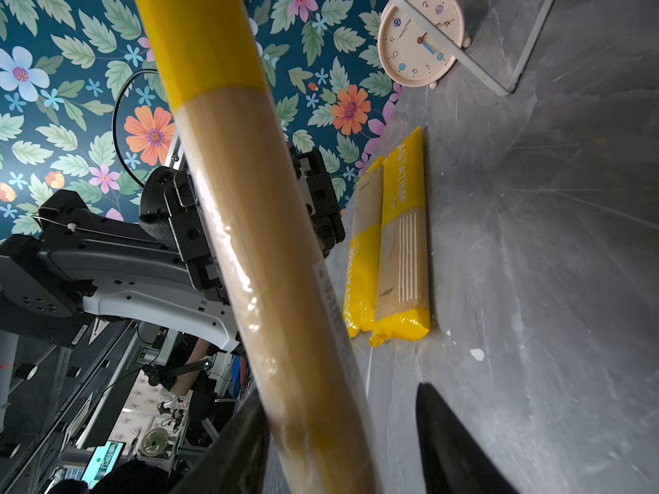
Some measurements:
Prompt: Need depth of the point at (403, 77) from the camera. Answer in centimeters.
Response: Estimated at 44.6 centimeters.

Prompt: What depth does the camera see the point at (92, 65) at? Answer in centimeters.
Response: Close to 56.1 centimeters.

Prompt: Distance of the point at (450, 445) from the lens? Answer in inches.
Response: Estimated at 2.8 inches.

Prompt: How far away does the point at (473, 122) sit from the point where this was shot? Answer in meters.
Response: Close to 0.326 meters.

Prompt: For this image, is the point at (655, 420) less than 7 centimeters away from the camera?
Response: no

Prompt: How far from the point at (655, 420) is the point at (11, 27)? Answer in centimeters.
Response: Straight line: 95.8 centimeters.

